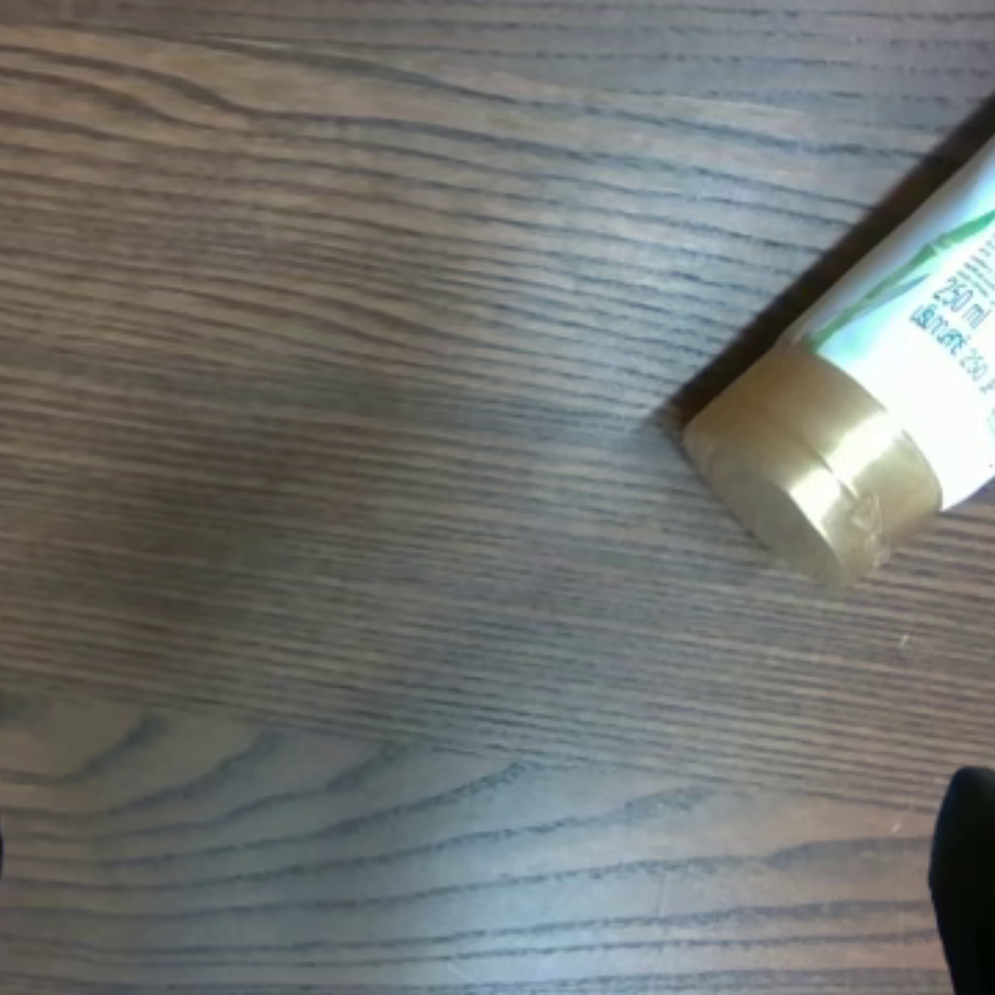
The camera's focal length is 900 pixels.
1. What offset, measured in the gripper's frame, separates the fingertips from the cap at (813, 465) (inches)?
Right 2.7 inches, up 0.1 inches and forward 3.3 inches
